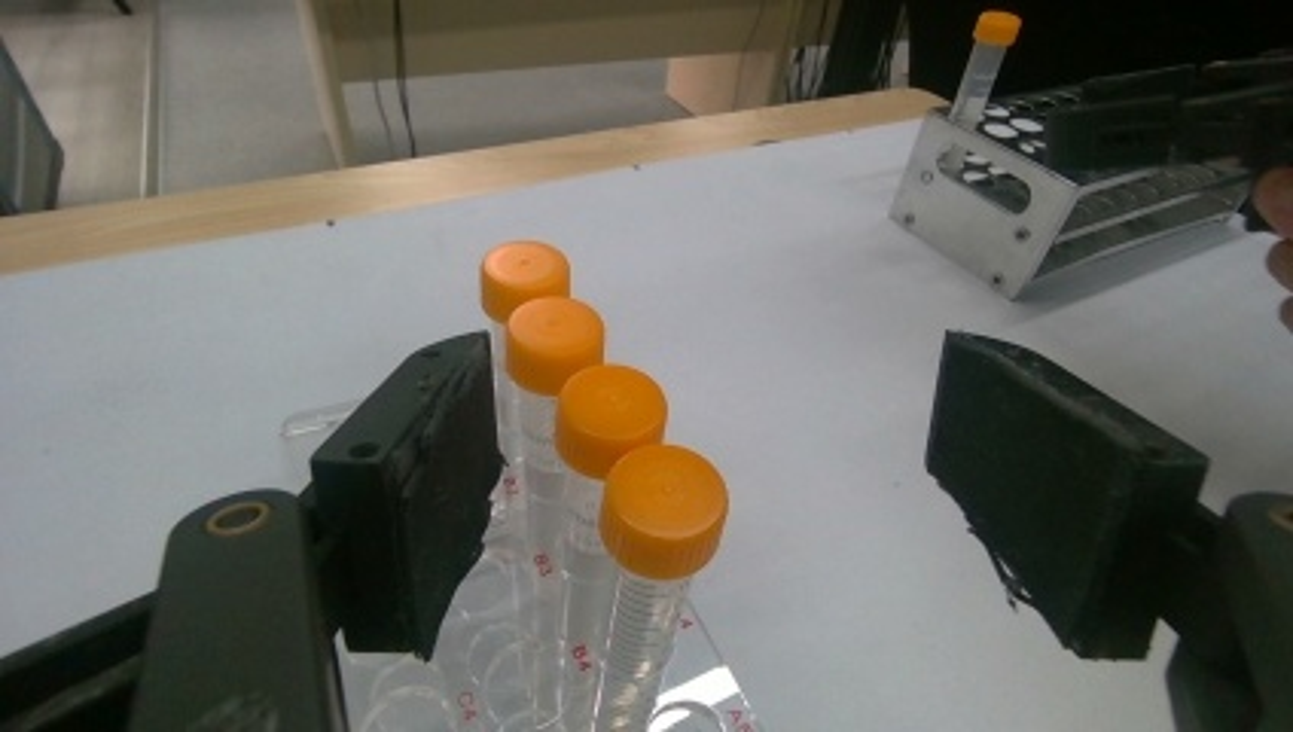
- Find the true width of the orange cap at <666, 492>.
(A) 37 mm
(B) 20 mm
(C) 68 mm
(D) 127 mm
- B
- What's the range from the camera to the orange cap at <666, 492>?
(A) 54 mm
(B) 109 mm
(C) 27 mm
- B
